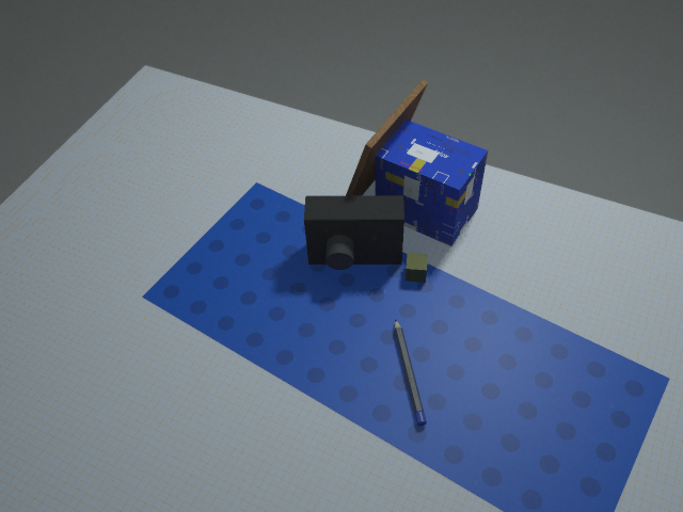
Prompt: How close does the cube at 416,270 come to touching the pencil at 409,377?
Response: 5.8cm

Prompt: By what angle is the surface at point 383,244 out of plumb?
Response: 0 degrees

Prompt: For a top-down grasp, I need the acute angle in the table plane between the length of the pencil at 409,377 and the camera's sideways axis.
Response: 81 degrees

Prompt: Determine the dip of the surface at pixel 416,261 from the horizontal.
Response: 0 degrees

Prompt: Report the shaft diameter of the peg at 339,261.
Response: 3.1cm

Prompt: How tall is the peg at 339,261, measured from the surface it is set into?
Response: 2.6cm

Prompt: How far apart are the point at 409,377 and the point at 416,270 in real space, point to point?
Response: 13.0cm

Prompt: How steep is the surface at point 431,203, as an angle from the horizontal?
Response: 90 degrees

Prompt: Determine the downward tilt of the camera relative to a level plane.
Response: 51 degrees

